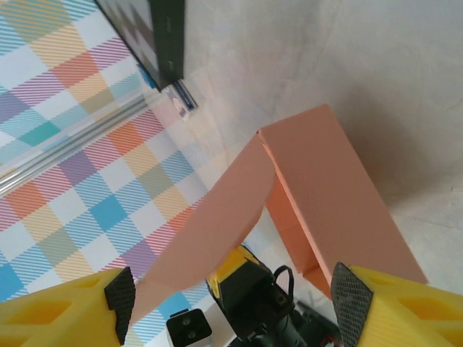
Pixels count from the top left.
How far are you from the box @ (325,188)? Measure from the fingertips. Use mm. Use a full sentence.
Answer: The Euclidean distance from the gripper fingertips to the box @ (325,188) is 77 millimetres.
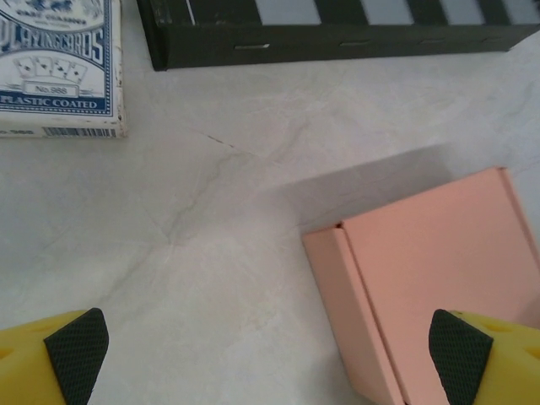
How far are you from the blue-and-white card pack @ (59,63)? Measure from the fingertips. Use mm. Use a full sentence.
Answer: The Euclidean distance from the gripper fingertips to the blue-and-white card pack @ (59,63) is 164 millimetres.
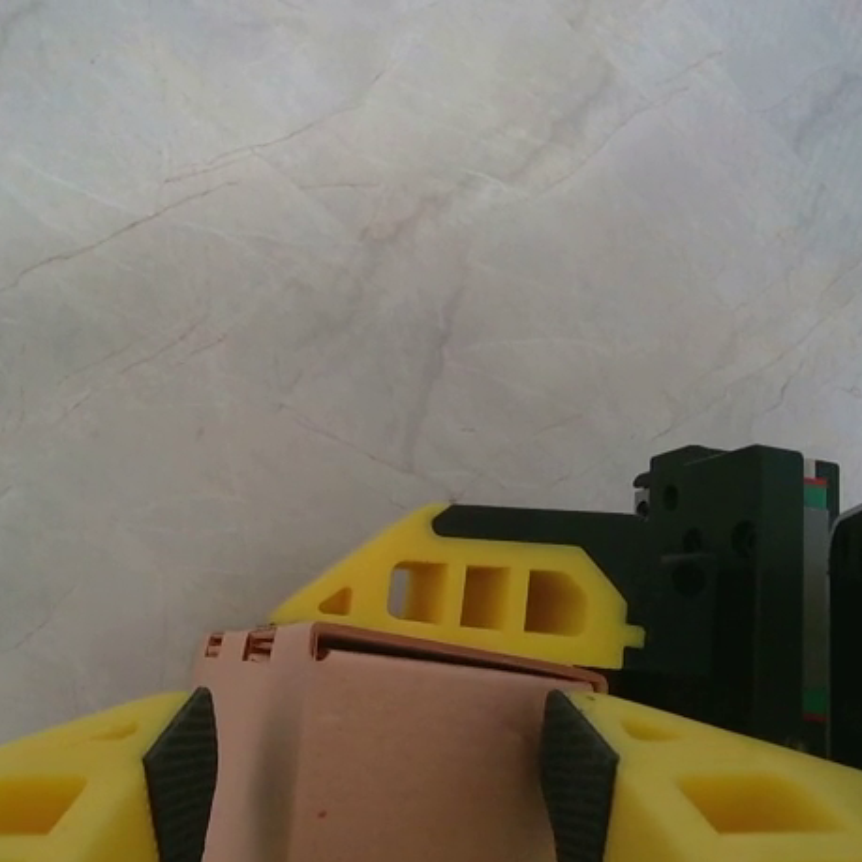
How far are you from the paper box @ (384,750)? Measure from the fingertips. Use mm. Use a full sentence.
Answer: The Euclidean distance from the gripper fingertips to the paper box @ (384,750) is 4 millimetres.
